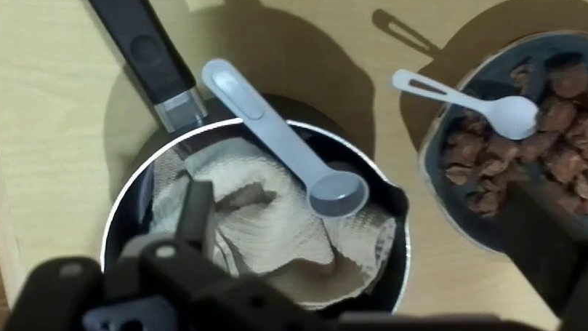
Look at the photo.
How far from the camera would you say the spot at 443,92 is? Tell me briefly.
Estimated at 38cm.

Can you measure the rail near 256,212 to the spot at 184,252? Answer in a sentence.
I don't see a rail.

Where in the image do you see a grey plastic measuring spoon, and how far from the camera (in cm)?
268,132, 32cm

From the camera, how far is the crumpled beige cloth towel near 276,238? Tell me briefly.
Somewhere near 36cm.

